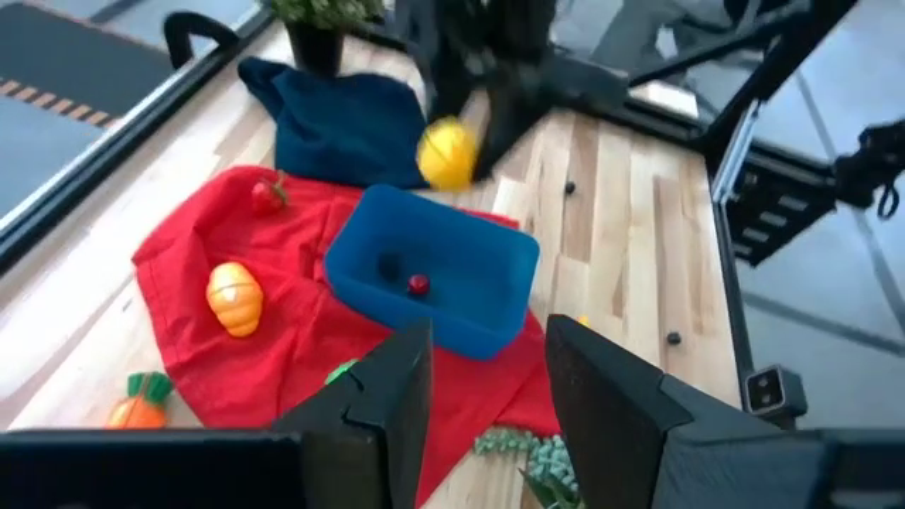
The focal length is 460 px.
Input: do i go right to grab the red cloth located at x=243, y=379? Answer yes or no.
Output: No
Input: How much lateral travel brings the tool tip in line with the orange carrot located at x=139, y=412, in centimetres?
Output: Left: 24.5 cm
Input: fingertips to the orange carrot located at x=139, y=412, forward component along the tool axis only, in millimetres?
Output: 180 mm
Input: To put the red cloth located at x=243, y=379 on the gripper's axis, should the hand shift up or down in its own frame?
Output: Down
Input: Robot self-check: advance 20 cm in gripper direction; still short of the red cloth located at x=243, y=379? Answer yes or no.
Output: Yes
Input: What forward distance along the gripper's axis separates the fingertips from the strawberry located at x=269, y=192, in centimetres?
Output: 38.6 cm
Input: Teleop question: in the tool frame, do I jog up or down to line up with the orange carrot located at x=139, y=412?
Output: Down
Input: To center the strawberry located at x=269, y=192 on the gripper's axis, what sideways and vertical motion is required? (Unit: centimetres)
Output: Left: 21.0 cm and down: 4.5 cm
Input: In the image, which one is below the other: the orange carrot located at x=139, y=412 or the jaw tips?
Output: The orange carrot located at x=139, y=412
